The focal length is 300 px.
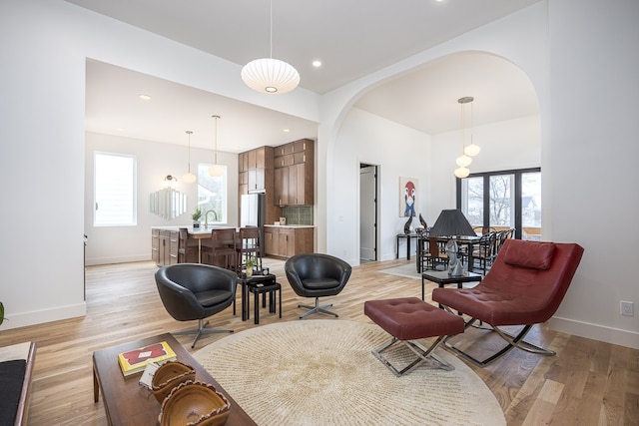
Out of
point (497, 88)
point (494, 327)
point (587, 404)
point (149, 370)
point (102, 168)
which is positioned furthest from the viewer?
point (102, 168)

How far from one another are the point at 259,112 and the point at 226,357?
4.13 metres

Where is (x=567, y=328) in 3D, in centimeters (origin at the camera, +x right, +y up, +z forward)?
(250, -116, 298)

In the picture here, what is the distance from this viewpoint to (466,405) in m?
1.84

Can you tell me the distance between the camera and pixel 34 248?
3.13 metres

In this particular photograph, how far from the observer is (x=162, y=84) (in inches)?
163

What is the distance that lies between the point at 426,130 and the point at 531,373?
23.3ft

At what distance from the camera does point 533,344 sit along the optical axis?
107 inches

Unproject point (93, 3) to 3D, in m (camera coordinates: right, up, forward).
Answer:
(-2.52, 2.34, 3.30)

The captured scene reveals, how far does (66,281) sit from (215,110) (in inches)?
132

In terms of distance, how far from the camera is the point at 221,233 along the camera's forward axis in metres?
4.99

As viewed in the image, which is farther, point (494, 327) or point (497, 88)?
point (497, 88)

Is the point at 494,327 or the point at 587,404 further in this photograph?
the point at 494,327

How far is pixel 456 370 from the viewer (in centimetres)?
226

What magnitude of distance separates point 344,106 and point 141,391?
5.05 metres

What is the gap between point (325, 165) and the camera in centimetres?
570

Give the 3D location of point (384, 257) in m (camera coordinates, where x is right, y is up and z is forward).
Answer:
(1.62, -1.11, 7.34)

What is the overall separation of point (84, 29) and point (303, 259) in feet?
12.1

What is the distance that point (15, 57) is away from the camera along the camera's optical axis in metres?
3.03

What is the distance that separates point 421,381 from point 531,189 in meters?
6.85

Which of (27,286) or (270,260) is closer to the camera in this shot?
(27,286)

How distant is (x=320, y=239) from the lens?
5.82 m

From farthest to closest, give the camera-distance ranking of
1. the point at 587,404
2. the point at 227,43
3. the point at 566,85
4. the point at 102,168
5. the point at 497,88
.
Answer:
the point at 102,168 → the point at 497,88 → the point at 227,43 → the point at 566,85 → the point at 587,404
